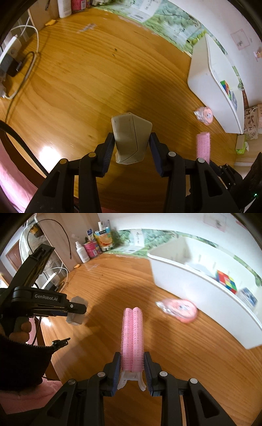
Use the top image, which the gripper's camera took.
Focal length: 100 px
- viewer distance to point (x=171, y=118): 19.2 centimetres.
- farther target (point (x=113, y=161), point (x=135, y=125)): Point (x=113, y=161).
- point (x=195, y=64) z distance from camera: 21.0 centimetres.
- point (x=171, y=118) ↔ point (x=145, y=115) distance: 5.9 centimetres.
